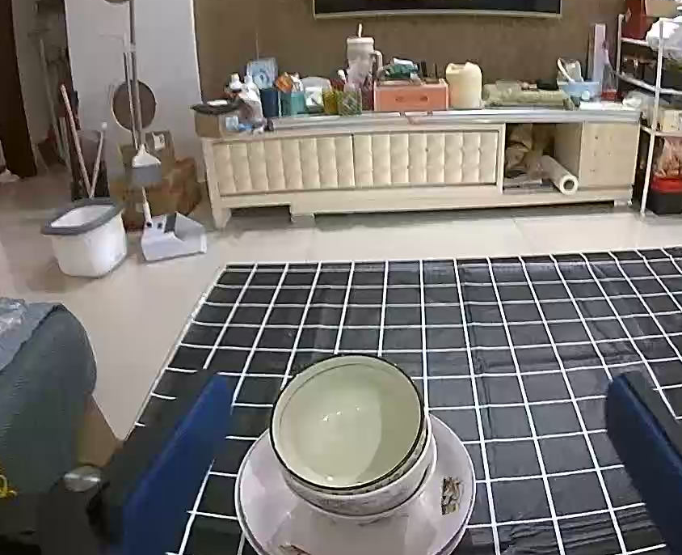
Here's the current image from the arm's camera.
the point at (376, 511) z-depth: 11.5in
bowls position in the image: (351, 435)
